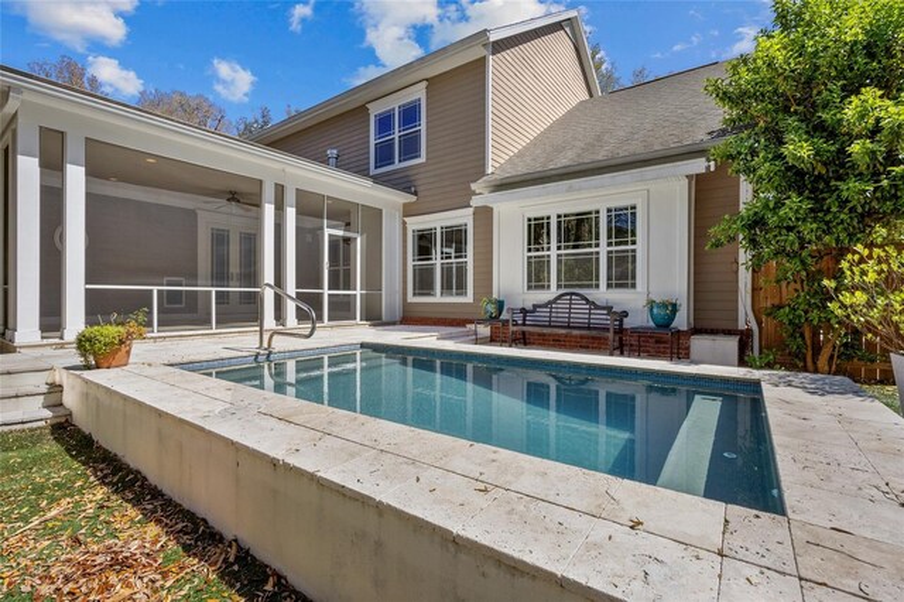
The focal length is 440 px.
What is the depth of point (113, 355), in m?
4.51
